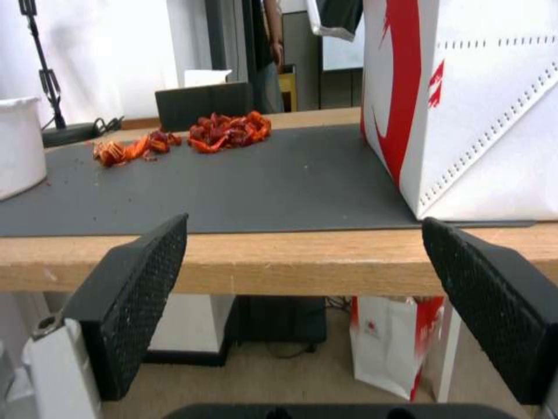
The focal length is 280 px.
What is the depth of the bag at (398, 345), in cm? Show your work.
Physical span ≈ 25.8 cm
Opposite edges: (351, 341), (428, 348)
Apparent span = √((428 − 351)² + (348 − 341)²) = 77 px
Depth = focal length × physical span / apparent span = 280 × 25.8 / 77 = 93.8 cm
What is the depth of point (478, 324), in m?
0.09
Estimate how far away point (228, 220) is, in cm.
26.4
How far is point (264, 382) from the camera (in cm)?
109.6
